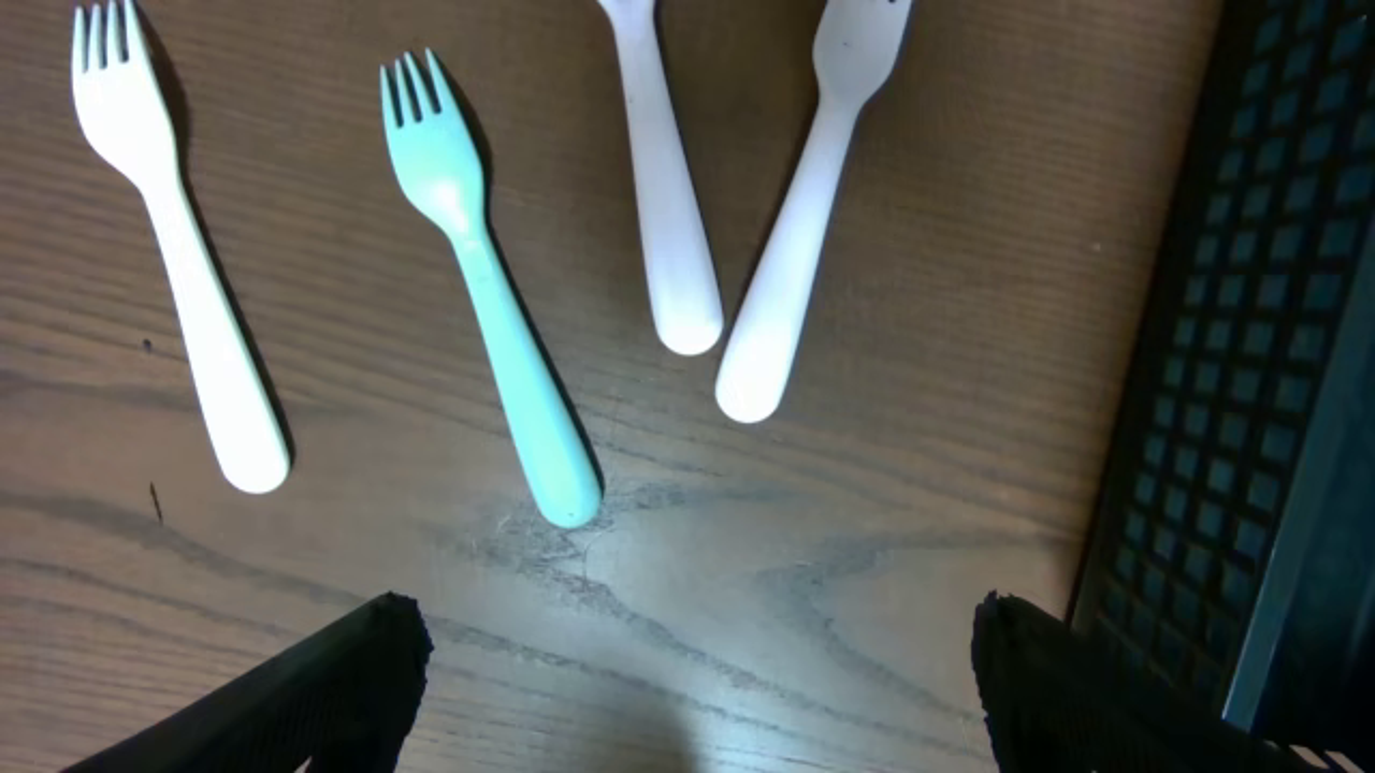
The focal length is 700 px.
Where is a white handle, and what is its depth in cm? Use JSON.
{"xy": [761, 351], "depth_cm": 22.7}
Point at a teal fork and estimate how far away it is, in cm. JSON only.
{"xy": [437, 162], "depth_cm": 21.2}
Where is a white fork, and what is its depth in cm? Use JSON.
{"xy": [121, 110], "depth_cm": 21.1}
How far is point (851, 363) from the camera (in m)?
0.234
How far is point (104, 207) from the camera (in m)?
0.224
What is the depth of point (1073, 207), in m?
0.226
